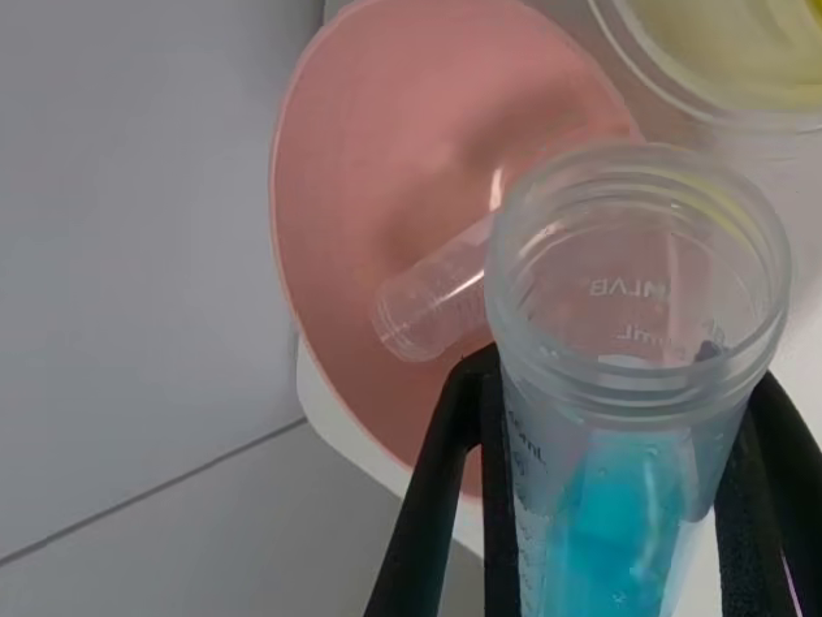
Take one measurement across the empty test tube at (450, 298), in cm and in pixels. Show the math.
Physical size ≈ 3.3 cm
Endpoints: (423, 258), (473, 332)
Size in pixels = √((473 - 423)² + (332 - 258)²) = 89 px
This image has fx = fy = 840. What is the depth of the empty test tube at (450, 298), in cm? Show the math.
Distance = focal length · physical size / size in pixels = 840 · 3.3 / 89 = 31.1 cm
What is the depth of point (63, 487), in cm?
34.1
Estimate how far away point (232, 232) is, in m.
0.35
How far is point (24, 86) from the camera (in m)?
0.25
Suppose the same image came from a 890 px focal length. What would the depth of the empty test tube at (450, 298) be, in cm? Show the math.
Distance = focal length · physical size / size in pixels = 890 · 3.3 / 89 = 33.0 cm
